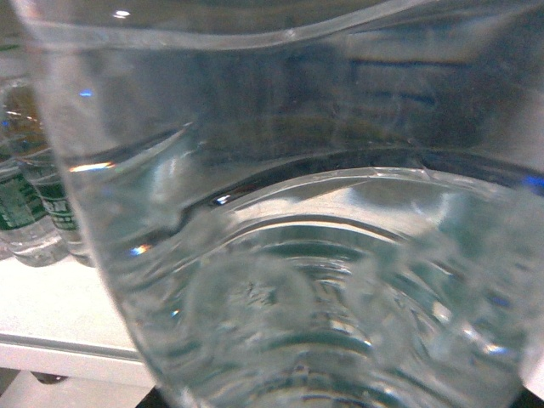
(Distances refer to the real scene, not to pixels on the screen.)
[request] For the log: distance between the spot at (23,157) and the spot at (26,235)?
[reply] 0.103 m
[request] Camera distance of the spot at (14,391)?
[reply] 0.592 m
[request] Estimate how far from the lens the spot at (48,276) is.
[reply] 0.380 m
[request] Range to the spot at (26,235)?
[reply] 0.360 m
